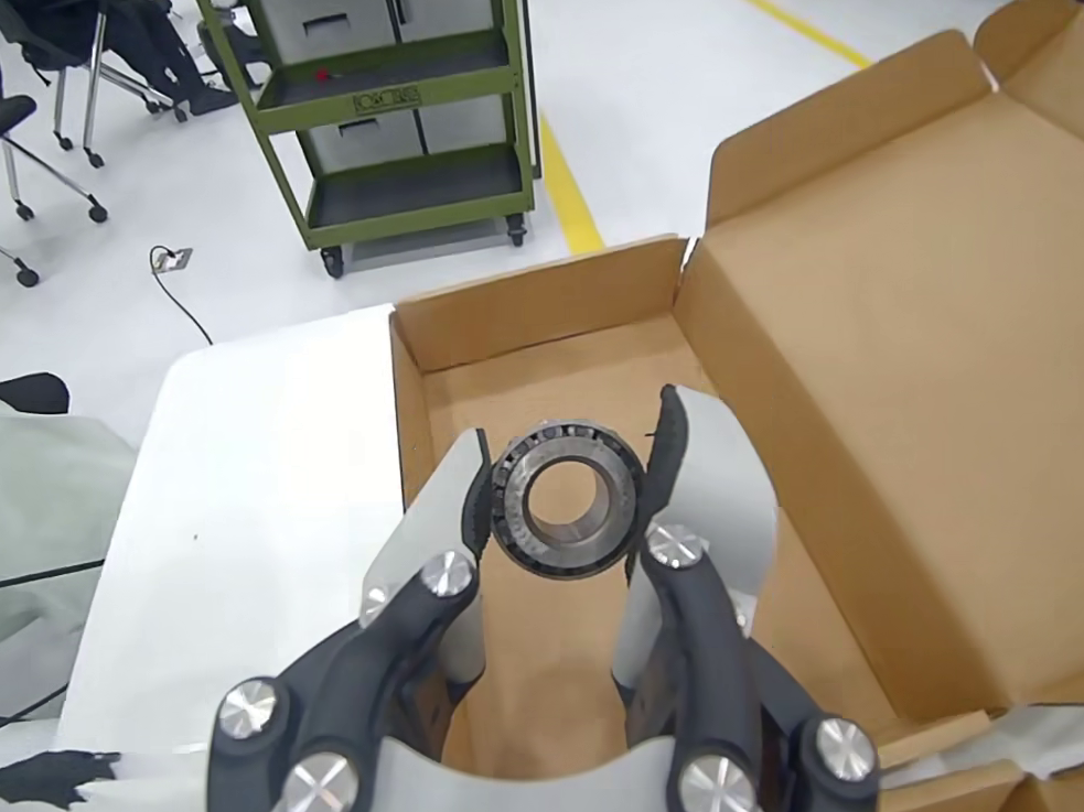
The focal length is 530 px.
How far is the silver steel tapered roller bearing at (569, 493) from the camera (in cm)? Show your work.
Real span ≈ 3.7 cm
Opposite edges: (569, 420), (569, 580)
Span in pixels = 580 - 420 = 160 px
Depth = focal length × real span / span in pixels = 530 × 3.7 / 160 = 12.3 cm
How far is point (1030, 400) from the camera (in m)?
0.221
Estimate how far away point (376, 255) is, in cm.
146.3
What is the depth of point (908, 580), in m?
0.215
